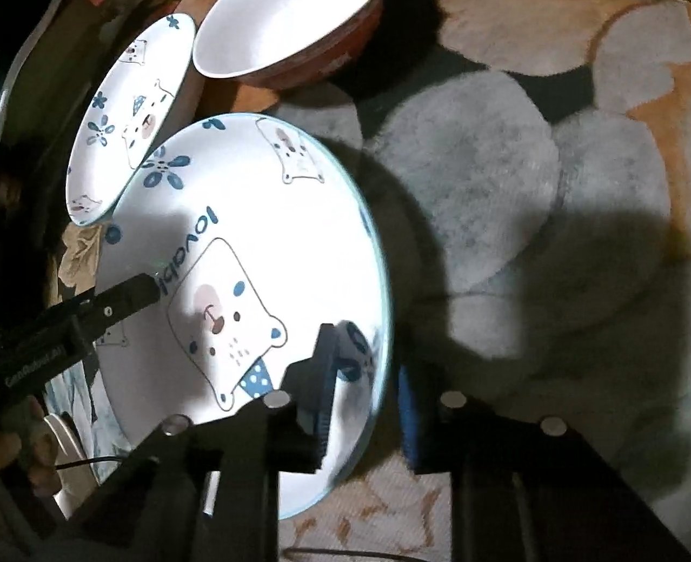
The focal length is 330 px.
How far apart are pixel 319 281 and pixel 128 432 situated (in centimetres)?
14.5

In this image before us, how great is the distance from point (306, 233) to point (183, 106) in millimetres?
116

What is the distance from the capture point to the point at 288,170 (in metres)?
0.136

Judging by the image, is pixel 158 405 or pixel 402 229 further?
pixel 158 405

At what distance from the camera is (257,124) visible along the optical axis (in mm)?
123

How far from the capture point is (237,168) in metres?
0.150

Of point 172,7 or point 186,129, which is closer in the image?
point 186,129

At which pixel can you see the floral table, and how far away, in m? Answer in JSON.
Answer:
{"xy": [555, 183], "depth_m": 0.108}

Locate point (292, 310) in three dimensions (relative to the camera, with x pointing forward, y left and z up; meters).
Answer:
(0.141, 0.023, -0.013)

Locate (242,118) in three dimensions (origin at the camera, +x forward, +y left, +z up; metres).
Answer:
(0.124, 0.044, 0.068)

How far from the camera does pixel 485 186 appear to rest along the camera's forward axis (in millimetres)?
120

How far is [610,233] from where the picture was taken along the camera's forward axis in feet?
0.322

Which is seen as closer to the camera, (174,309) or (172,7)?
(174,309)

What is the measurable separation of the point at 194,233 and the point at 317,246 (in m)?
0.080

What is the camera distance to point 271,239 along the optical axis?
14.8 cm

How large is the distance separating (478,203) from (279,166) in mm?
86

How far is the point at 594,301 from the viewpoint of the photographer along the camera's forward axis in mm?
100

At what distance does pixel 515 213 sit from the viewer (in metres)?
0.115
